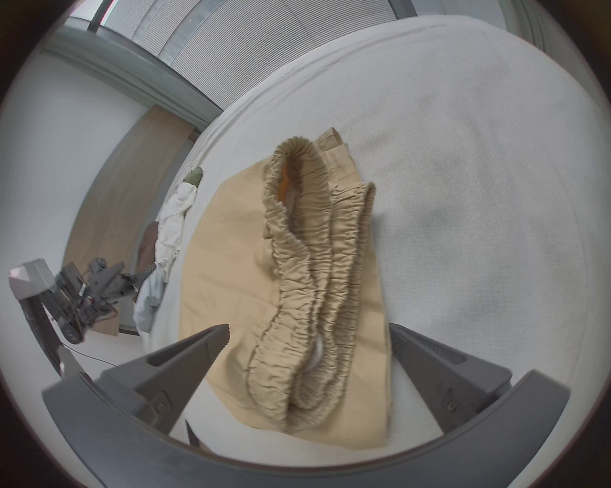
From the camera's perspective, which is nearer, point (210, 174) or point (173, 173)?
point (210, 174)

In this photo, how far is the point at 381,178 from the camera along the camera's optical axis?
0.373 feet

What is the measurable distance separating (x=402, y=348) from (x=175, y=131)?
1.548 metres

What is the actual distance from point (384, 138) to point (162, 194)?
1219 mm

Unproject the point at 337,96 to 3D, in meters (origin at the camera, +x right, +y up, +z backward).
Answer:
(0.049, 0.220, -0.191)

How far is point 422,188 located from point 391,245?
0.045 meters

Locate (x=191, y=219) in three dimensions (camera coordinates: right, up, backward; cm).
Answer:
(-27.9, 6.1, -35.6)

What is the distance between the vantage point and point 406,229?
9.4 centimetres

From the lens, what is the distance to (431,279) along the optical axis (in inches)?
3.05

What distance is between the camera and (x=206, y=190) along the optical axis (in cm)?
35.8

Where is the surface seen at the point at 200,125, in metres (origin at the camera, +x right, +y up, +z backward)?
(-0.799, 0.919, -0.963)

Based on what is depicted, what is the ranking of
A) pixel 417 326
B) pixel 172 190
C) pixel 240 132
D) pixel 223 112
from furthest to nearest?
pixel 223 112 → pixel 172 190 → pixel 240 132 → pixel 417 326

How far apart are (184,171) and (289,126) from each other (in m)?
0.793

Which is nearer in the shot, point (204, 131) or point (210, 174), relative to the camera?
point (210, 174)

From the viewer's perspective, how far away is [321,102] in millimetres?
207

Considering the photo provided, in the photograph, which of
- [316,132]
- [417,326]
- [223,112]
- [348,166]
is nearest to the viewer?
[417,326]

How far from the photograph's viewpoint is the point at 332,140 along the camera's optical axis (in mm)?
140

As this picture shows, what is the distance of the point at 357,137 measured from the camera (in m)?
0.140

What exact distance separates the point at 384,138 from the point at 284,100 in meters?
0.307

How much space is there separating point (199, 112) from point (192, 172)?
0.957m

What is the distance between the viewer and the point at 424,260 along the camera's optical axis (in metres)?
0.083

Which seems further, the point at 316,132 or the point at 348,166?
the point at 316,132

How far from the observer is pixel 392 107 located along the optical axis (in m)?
0.129
